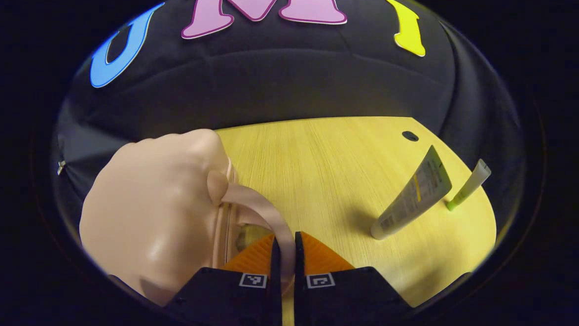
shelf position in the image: Not found
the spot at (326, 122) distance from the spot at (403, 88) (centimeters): 29.3
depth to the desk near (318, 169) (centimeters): 28.0
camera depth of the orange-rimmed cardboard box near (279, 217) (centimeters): Can't see any orange-rimmed cardboard box
